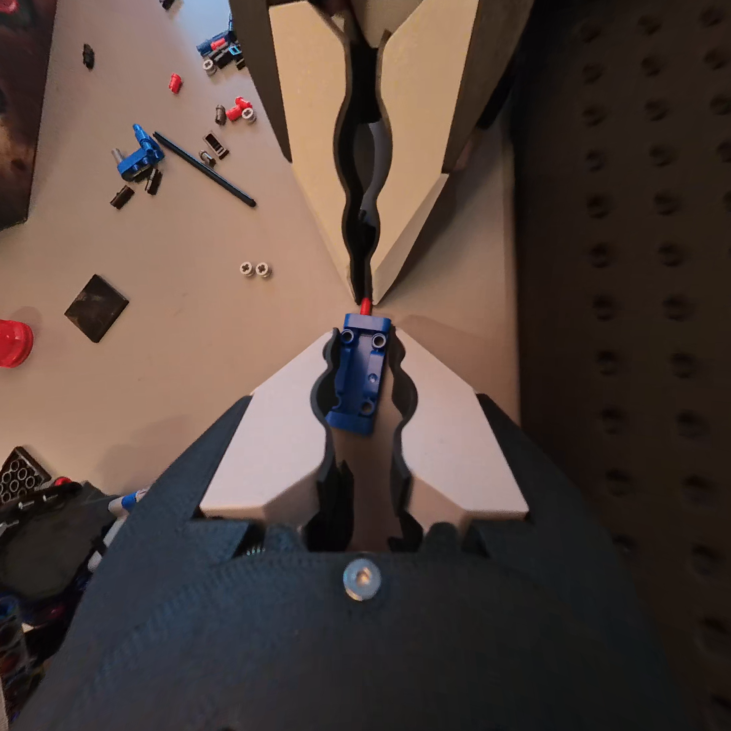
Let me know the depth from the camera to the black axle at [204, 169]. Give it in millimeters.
186
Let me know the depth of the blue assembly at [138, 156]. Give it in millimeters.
194
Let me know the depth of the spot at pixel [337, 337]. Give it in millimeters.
130
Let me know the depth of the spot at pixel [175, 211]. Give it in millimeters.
191
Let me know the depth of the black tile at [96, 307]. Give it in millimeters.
187
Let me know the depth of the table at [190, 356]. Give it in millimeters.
173
